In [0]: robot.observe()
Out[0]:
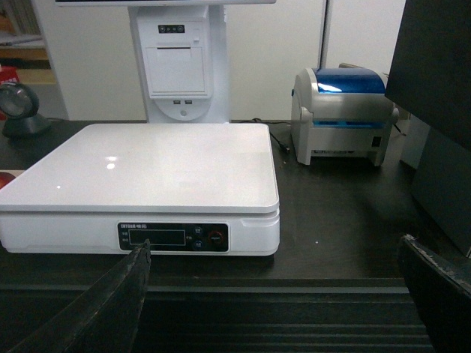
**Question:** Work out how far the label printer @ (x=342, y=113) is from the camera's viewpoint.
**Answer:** 57.0 cm

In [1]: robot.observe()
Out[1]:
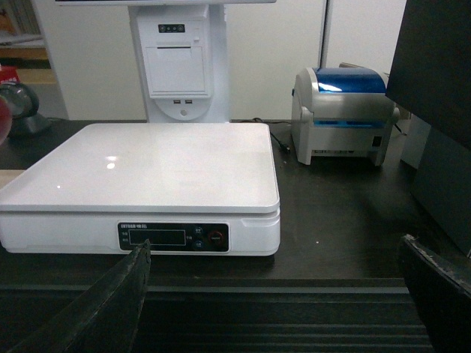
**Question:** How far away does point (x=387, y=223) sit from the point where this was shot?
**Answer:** 45.8 cm

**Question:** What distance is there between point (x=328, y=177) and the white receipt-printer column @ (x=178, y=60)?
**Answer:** 36.1 cm

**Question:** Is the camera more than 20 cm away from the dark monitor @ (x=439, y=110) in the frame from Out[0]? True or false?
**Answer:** True

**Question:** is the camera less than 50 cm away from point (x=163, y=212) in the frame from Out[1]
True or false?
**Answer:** True

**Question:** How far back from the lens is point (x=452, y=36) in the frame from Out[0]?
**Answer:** 34.0 cm

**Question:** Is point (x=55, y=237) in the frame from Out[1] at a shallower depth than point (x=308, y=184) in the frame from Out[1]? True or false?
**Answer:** True

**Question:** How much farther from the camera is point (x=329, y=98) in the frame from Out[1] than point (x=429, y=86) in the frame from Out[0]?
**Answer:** 17.9 cm

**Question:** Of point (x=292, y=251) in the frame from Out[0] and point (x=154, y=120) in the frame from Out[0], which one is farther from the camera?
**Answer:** Point (x=154, y=120) in the frame from Out[0]

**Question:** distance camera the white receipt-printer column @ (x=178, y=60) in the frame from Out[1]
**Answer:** 58.3 cm

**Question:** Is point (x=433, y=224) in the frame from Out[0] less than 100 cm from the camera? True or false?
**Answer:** True

